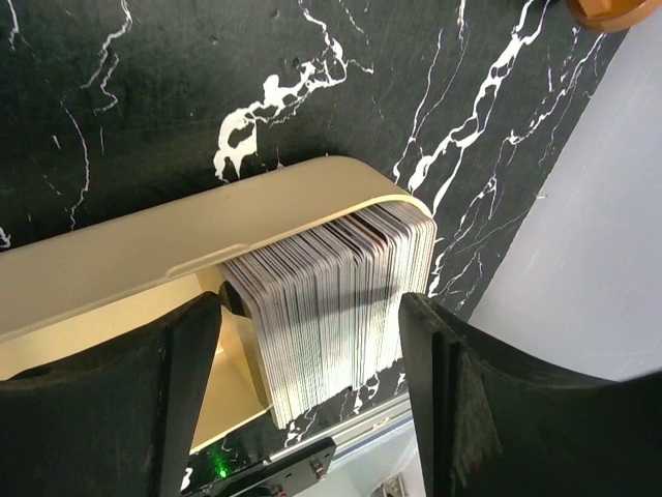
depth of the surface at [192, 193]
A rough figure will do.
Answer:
15 cm
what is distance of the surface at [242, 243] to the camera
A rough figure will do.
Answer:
12 cm
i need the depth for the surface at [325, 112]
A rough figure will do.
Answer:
16 cm
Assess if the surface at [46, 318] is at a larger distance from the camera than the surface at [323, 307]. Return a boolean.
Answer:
False
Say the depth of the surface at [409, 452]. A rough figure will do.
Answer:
56 cm
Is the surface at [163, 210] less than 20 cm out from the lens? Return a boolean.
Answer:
True
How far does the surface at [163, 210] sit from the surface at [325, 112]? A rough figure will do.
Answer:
7 cm
